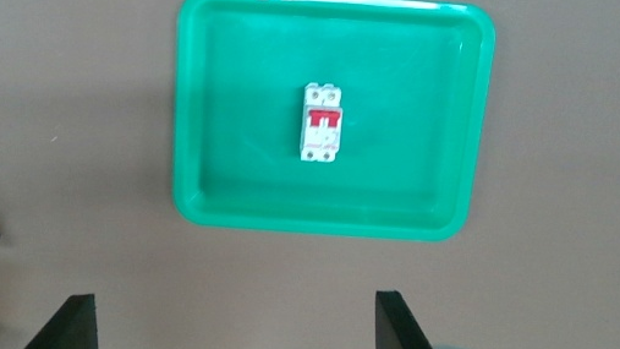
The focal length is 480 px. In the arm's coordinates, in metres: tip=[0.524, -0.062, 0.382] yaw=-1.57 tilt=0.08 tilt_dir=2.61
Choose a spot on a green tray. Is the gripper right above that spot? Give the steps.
Green tray: at (409, 64)
Spot straight below the gripper: (268, 117)
Error right in the image ≈ 0.157 m
Error up in the image ≈ 0.060 m
Image right, in the arm's axes = (cos(yaw), sin(yaw)) = (cos(-1.57), sin(-1.57)) = (0.001, -1.000)
Image up, in the arm's axes = (-sin(yaw), cos(yaw)) = (1.000, 0.001)
Move = error right · image right + error up · image up = 0.157 · (0.001, -1.000) + 0.060 · (1.000, 0.001) = (0.060, -0.157) m
Goal = tip + move = (0.524, -0.062) + (0.060, -0.157) = (0.584, -0.219) m
Distance to move = √(0.060² + (-0.157)²) = 0.168 m
Lined up (within 0.02 m)? 0.168 ≥ 0.02, so no
